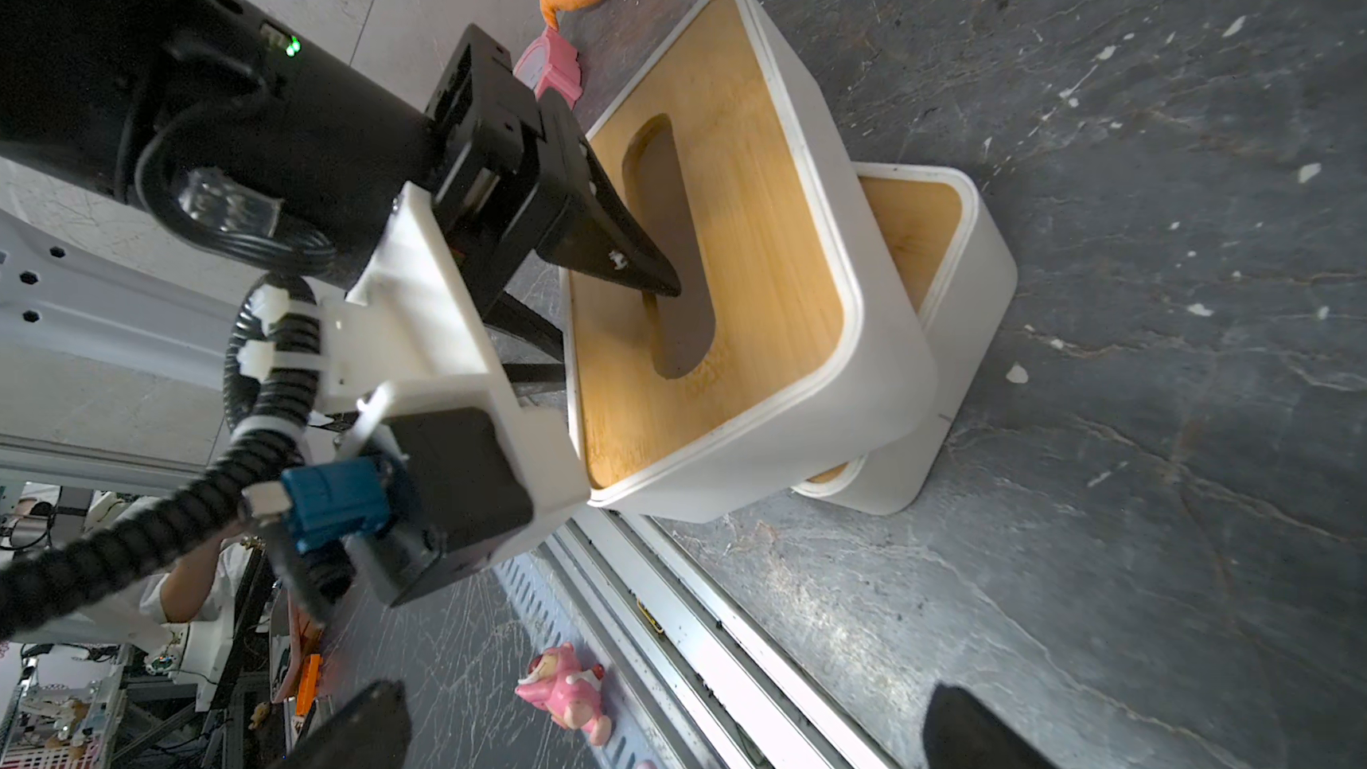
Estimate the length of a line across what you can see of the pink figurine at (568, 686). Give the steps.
Real size: about 5.4 cm
Edges: (532, 661), (609, 716)
Apparent size = sqrt((609 - 532)^2 + (716 - 661)^2) = 95 px
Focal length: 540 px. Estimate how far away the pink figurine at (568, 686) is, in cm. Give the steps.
Distance from the camera = focal length * real size / apparent size = 540 * 5.4 / 95 = 30.7 cm
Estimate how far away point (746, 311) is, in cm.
16.8
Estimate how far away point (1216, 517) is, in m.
0.17
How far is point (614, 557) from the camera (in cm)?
35.6
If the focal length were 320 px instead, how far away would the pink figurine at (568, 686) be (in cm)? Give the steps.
Distance from the camera = focal length * real size / apparent size = 320 * 5.4 / 95 = 18.2 cm
